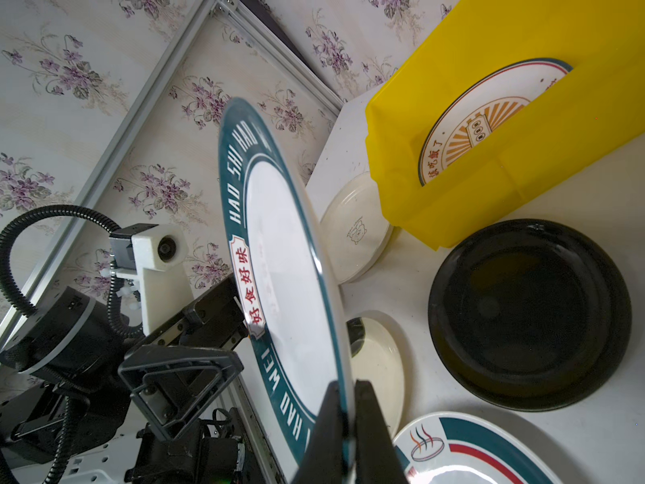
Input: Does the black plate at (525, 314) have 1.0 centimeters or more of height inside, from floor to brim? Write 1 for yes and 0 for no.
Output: 1
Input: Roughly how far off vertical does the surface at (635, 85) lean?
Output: 5 deg.
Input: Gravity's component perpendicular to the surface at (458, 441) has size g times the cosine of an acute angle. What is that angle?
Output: 28 deg.
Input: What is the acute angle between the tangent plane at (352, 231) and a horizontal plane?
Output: 3 deg.
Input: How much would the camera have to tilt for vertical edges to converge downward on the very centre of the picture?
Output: 62 deg.
